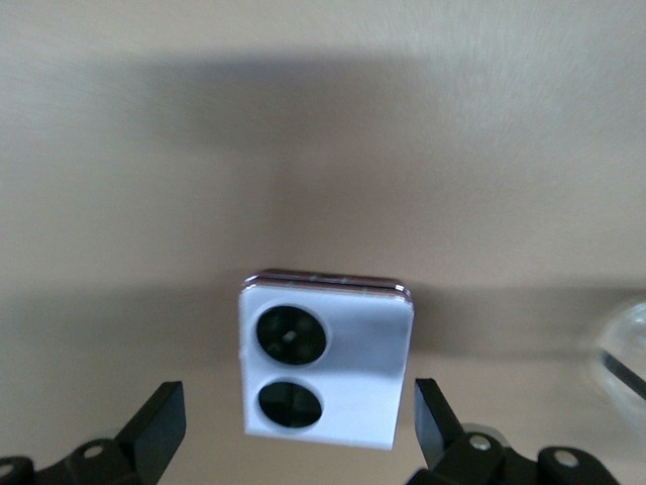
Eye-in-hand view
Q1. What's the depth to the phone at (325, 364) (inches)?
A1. 7.2

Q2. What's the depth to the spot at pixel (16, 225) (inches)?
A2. 7.2

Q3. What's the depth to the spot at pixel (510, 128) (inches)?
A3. 5.8

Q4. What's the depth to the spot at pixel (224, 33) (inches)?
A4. 5.7

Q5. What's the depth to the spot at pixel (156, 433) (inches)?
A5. 4.9

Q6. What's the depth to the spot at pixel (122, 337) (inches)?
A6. 7.9

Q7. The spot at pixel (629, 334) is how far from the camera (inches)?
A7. 6.8

